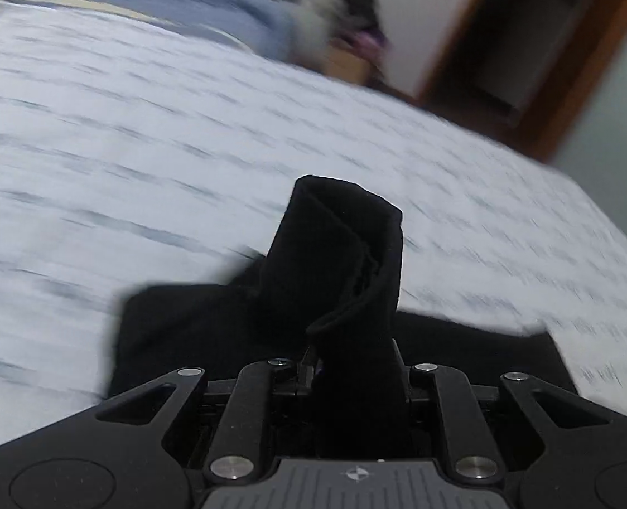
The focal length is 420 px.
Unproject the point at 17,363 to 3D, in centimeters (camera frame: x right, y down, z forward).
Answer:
(-17.9, 6.4, 19.7)

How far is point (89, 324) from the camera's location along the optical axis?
9.35 inches

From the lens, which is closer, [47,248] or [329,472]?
[329,472]

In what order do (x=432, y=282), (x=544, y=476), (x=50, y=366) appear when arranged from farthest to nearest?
(x=432, y=282) → (x=50, y=366) → (x=544, y=476)

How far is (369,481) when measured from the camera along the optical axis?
0.06 metres

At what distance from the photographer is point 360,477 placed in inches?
2.42

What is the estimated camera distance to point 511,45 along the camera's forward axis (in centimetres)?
324.0

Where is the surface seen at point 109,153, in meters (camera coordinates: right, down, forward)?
(-0.199, -0.097, 0.363)

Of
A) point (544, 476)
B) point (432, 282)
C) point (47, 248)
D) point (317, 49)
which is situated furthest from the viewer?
point (317, 49)

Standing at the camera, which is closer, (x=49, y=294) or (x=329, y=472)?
(x=329, y=472)

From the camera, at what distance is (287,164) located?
455 millimetres

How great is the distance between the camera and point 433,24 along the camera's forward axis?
223.7cm

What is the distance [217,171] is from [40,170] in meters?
0.18

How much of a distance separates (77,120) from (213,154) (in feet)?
0.53

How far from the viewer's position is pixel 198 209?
1.155ft

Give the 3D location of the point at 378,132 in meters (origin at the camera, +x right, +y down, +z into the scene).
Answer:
(0.097, -0.187, 0.616)

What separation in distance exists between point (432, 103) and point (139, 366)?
2.94 m

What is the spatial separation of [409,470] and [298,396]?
40 mm

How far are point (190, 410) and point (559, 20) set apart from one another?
13.389 ft

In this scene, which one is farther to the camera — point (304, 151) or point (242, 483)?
point (304, 151)

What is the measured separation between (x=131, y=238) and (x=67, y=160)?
0.12 meters

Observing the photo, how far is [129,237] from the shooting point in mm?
302

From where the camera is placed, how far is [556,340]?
1.268 feet
